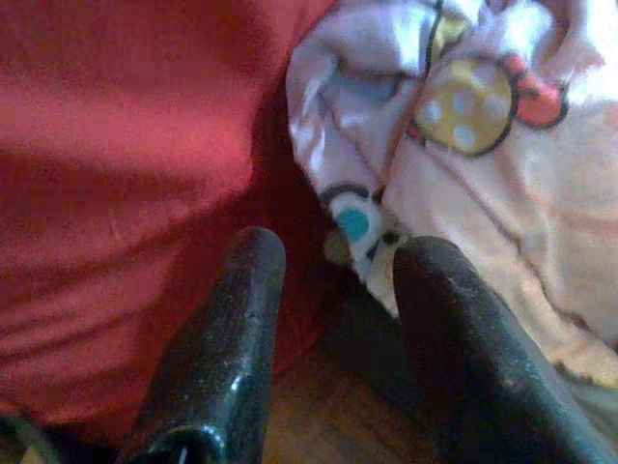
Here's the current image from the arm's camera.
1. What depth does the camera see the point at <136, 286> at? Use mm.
271 mm.
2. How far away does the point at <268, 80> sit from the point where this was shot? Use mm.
252 mm.
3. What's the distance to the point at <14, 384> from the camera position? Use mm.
265 mm.
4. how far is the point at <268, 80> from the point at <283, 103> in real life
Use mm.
36 mm.
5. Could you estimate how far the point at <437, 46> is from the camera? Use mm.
270 mm.
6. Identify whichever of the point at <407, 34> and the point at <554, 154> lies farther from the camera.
The point at <407, 34>.
